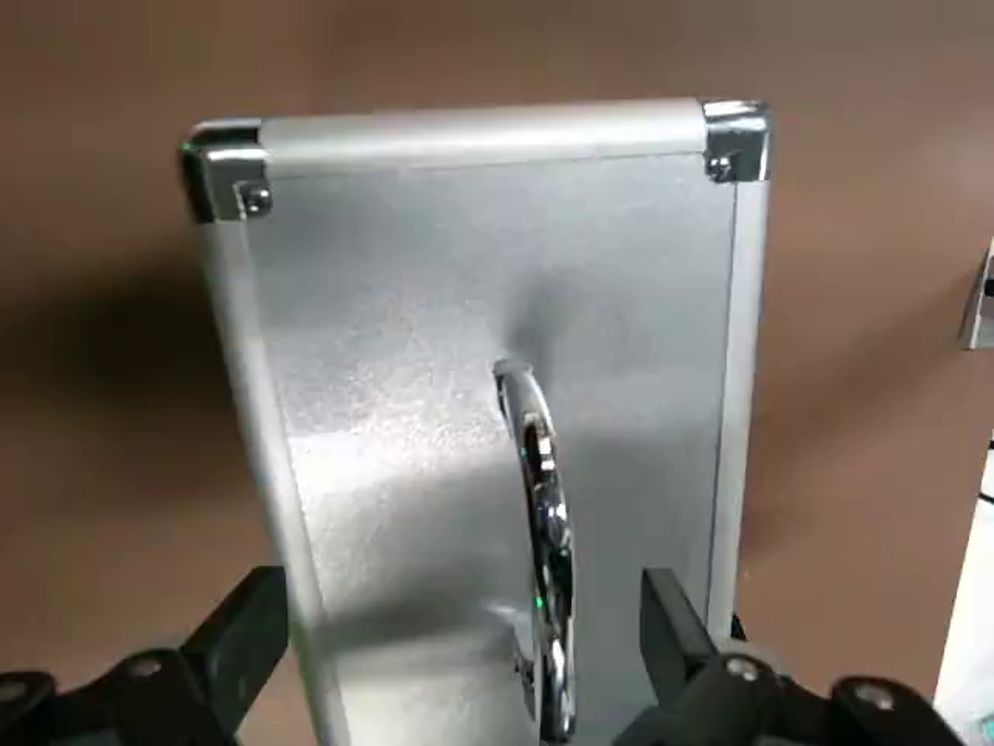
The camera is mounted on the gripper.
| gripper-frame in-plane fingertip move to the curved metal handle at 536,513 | 0.017 m to the right and 0.021 m up |
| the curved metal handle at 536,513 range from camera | 0.142 m |
